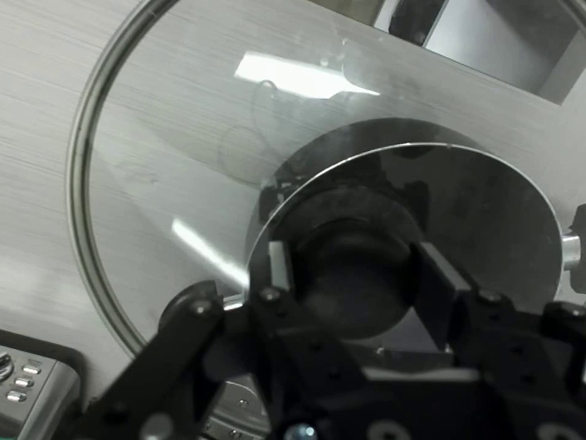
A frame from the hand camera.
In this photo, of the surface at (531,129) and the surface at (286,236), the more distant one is the surface at (531,129).
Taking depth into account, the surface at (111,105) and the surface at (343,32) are 20.1 cm apart.
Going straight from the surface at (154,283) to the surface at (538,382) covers 41.4 cm.
